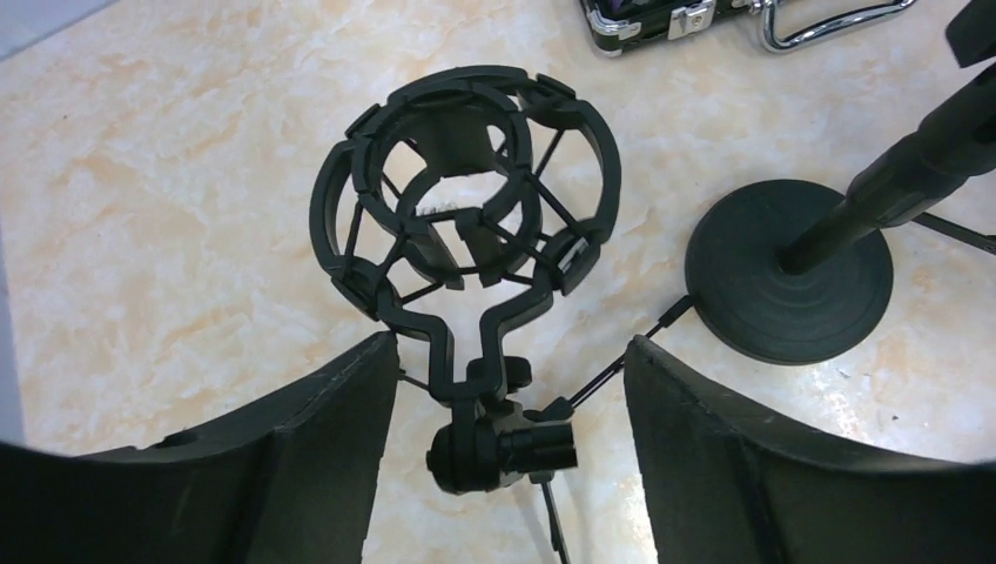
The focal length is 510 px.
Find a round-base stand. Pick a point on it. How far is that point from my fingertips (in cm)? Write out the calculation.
Where the fingertips would meet: pixel (506, 348), depth ≈ 14.9 cm
Round-base stand: pixel (793, 317), depth ≈ 28.0 cm
Ahead = object depth − fingertip depth = 28.0 − 14.9 = 13.1 cm
Right of the fingertips ≈ 16.0 cm
Down from the fingertips ≈ 0.1 cm
Straight-line distance = √(ahead² + right² + down²) = √(13.1² + 16.0² + 0.1²) = 20.7 cm
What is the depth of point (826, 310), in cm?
27.8
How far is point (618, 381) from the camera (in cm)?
30.2
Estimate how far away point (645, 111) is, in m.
0.339
